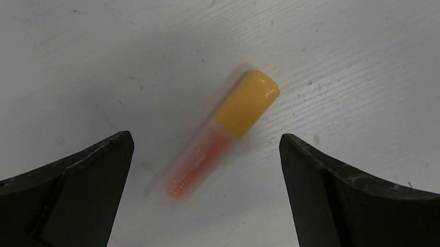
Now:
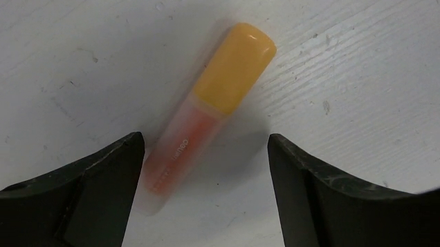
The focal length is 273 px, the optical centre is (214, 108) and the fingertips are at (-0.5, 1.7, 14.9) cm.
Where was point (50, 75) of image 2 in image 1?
[105, 95]
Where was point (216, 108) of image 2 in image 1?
[230, 132]
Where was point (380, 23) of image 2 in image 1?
[360, 78]
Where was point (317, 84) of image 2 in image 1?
[309, 120]
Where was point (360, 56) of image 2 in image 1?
[344, 102]
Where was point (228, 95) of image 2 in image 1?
[240, 123]
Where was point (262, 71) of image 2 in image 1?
[268, 106]
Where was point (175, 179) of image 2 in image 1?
[192, 186]
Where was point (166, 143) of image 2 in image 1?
[187, 156]
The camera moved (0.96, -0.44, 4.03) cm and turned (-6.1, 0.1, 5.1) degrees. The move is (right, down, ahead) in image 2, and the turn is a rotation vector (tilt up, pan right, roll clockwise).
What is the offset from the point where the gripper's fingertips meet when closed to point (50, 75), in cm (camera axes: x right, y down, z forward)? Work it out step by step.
Same point in image 1: (105, 95)
Lens distortion: small
Corrected for the turn = (105, 95) rotated by (6.1, -0.1, -5.1) degrees = (101, 76)
Shift in x = 101 - 50 = 51 px
Pixels from centre = 101 - 214 = -113 px
Depth = (focal length * move right - pixels from centre * move ahead) / shift = (273 * 0.96 - (-113) * 4.03) / 51 = (262.08 - (-455.39)) / 51 = 717.47 / 51 = 14.1 cm
Right of the camera = (x - centre x) * depth / focal length = (50 - 214) * 14.1 / 273 = -8.5 cm
Down from the camera = (y - centre y) * depth / focal length = (75 - 108) * 14.1 / 273 = -1.7 cm
Offset = (right, down, depth) - fingertips = (-8.5, -1.7, 14.1) - (-0.5, 1.7, 14.9) = (-8.0, -3.4, -0.8) cm
Between the fingers? no
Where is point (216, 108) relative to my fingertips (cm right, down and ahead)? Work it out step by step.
Same point in image 1: (230, 132)
Lens distortion: small
Corrected for the turn = (230, 132) rotated by (6.1, -0.1, -5.1) degrees = (230, 101)
Shift in x = 230 - 216 = 14 px
Pixels from centre = 230 - 214 = 16 px
Depth = (focal length * move right - pixels from centre * move ahead) / shift = (273 * 0.96 - 16 * 4.03) / 14 = (262.08 - 64.48) / 14 = 197.6 / 14 = 14.1 cm
Right of the camera = (x - centre x) * depth / focal length = (216 - 214) * 14.1 / 273 = 0.1 cm
Down from the camera = (y - centre y) * depth / focal length = (108 - 108) * 14.1 / 273 = 0.0 cm
Offset = (right, down, depth) - fingertips = (0.1, 0.0, 14.1) - (-0.5, 1.7, 14.9) = (0.6, -1.7, -0.8) cm
Between the fingers? maybe
